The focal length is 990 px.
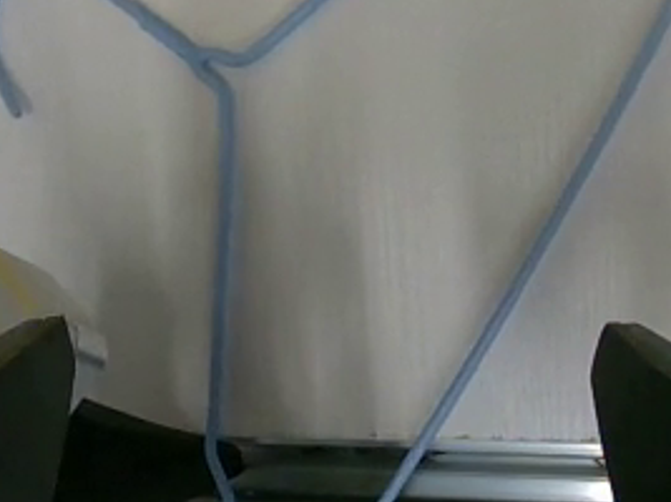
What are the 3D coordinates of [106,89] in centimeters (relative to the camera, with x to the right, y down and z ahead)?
(-8.7, -6.1, 37.9)

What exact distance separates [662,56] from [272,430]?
180mm

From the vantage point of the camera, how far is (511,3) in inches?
12.82

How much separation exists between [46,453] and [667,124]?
23.5 centimetres

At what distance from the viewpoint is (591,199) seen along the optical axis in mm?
314

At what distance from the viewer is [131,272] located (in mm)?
372

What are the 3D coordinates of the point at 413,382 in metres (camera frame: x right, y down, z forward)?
(0.026, 0.045, 0.332)

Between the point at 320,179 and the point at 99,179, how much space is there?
0.298 feet

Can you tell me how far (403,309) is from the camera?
334mm

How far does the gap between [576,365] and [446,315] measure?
46 mm

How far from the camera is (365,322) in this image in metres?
0.339

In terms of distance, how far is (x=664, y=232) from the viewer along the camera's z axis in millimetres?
305

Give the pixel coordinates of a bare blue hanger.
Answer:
(229, 229)

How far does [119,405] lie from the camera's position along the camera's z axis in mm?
373

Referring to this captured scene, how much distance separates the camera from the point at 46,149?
15.26 inches
